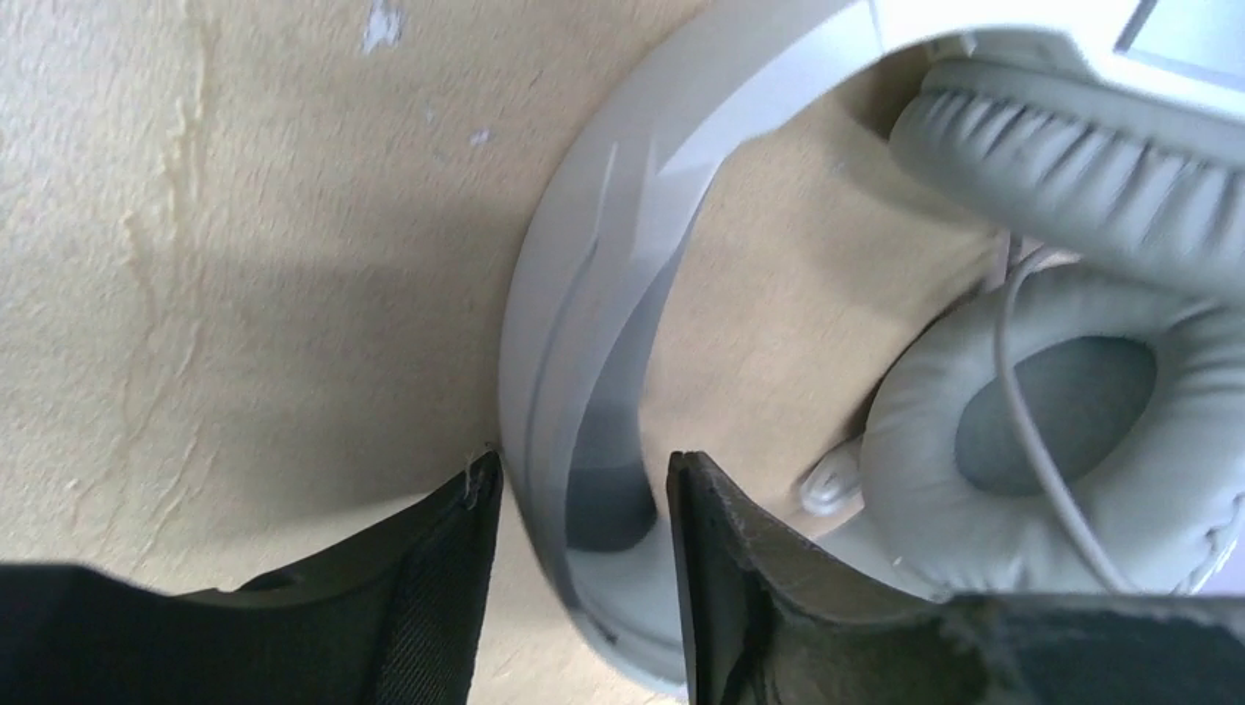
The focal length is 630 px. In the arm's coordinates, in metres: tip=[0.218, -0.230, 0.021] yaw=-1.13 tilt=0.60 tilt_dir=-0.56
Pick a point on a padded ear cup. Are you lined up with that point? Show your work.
Padded ear cup: at (1095, 168)
Where the gripper would land if it went straight down: (599, 464)
Offset right in the picture ≈ 0.063 m
Offset up in the picture ≈ 0.073 m
Picture right, in the arm's axes = (cos(yaw), sin(yaw)) = (cos(-1.13), sin(-1.13)) = (0.427, -0.904)
Picture up, in the arm's axes = (-sin(yaw), cos(yaw)) = (0.904, 0.427)
Move = offset right × picture right + offset up × picture up = 0.063 × (0.427, -0.904) + 0.073 × (0.904, 0.427) = (0.093, -0.026) m
Goal = tip + move = (0.218, -0.230) + (0.093, -0.026) = (0.311, -0.256) m
Length of the move = √(0.093² + (-0.026)²) = 0.097 m
Lined up (within 0.02 m)? 0.097 ≥ 0.02, so no
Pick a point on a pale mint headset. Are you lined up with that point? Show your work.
Pale mint headset: at (1109, 74)
Where the gripper would land if it went straight down: (599, 464)
Offset right in the picture ≈ 0.055 m
Offset up in the picture ≈ 0.087 m
Picture right, in the arm's axes = (cos(yaw), sin(yaw)) = (cos(-1.13), sin(-1.13)) = (0.427, -0.904)
Picture up, in the arm's axes = (-sin(yaw), cos(yaw)) = (0.904, 0.427)
Move = offset right × picture right + offset up × picture up = 0.055 × (0.427, -0.904) + 0.087 × (0.904, 0.427) = (0.102, -0.013) m
Goal = tip + move = (0.218, -0.230) + (0.102, -0.013) = (0.320, -0.243) m
Length of the move = √(0.102² + (-0.013)²) = 0.103 m
Lined up (within 0.02 m)? 0.103 ≥ 0.02, so no
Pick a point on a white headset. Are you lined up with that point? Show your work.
White headset: at (758, 58)
Where the gripper would land if it went straight down: (599, 464)
Offset right in the picture ≈ 0.012 m
Offset up in the picture ≈ 0.088 m
Picture right, in the arm's axes = (cos(yaw), sin(yaw)) = (cos(-1.13), sin(-1.13)) = (0.427, -0.904)
Picture up, in the arm's axes = (-sin(yaw), cos(yaw)) = (0.904, 0.427)
Move = offset right × picture right + offset up × picture up = 0.012 × (0.427, -0.904) + 0.088 × (0.904, 0.427) = (0.085, 0.027) m
Goal = tip + move = (0.218, -0.230) + (0.085, 0.027) = (0.303, -0.203) m
Length of the move = √(0.085² + 0.027²) = 0.089 m
Lined up (within 0.02 m)? 0.089 ≥ 0.02, so no
